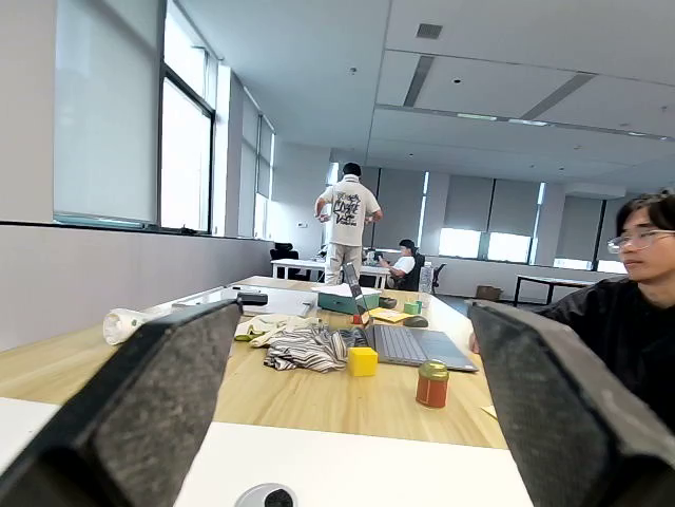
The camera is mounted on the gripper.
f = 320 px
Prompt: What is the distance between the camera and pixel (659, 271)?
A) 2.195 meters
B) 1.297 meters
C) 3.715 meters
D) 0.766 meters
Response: D

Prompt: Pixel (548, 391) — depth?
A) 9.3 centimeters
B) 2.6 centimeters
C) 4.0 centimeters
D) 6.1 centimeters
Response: D

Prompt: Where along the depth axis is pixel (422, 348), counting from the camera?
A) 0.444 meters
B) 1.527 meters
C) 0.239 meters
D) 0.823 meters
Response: D

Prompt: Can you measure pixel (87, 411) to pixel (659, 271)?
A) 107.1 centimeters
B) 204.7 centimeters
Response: A

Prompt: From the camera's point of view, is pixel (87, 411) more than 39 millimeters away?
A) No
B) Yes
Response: B

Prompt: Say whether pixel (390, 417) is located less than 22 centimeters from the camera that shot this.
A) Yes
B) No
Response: B

